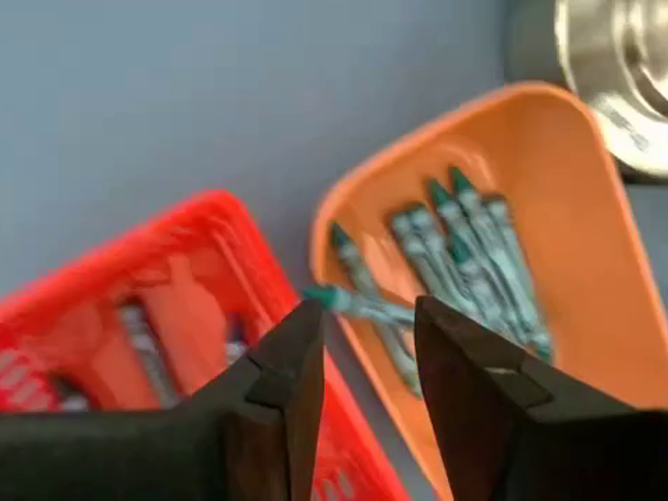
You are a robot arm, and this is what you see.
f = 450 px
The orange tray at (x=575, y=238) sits 17.8 cm from the camera.
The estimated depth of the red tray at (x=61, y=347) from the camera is 17.2 cm.
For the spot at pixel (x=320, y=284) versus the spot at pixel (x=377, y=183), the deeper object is the spot at pixel (x=377, y=183).
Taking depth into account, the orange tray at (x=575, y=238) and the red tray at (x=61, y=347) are 20.4 cm apart.
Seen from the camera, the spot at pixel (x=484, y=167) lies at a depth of 19.7 cm.
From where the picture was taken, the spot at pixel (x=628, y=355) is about 17.9 cm away.
